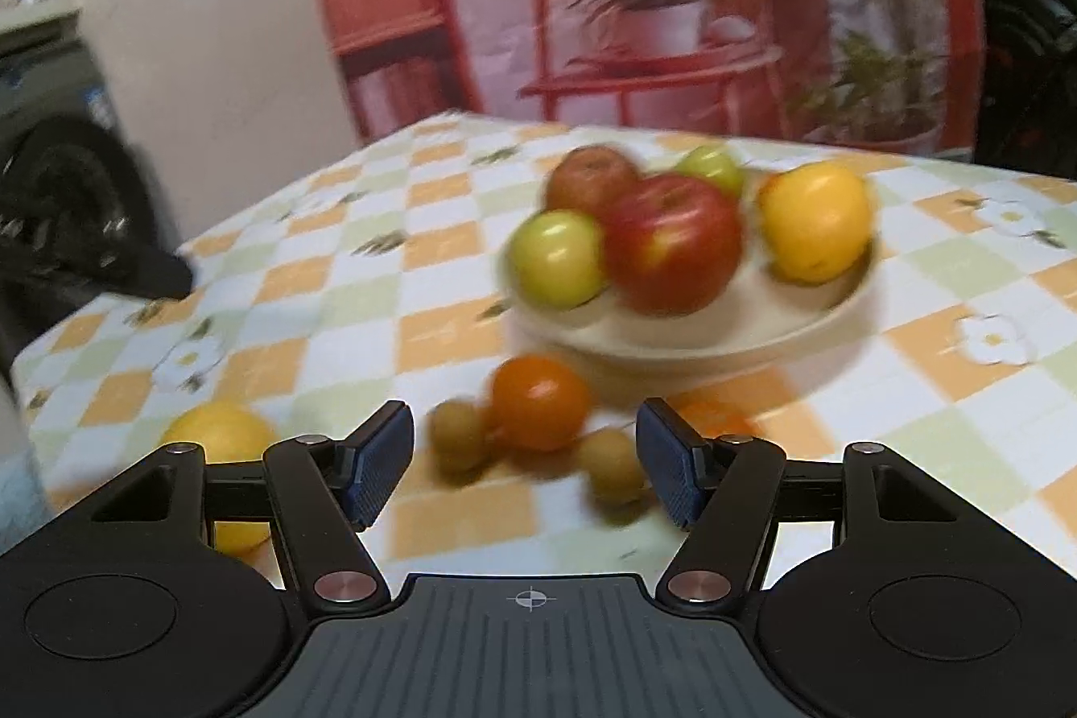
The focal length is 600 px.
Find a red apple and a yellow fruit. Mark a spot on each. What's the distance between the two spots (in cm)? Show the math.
Red apple: pixel (673, 243), depth ≈ 24.1 cm
Yellow fruit: pixel (818, 219), depth ≈ 24.8 cm
Gap in the image plane ≈ 7.3 cm
Depth gap = 24.8 - 24.1 = 0.7 cm
Total distance = √(gap in the image plane² + depth gap²) = √(7.3² + 0.7²) = 7.3 cm
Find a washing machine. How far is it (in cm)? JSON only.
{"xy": [45, 158], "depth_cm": 89.8}
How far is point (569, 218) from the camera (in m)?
0.290
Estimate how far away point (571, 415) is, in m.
0.208
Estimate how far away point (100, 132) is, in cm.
102.7
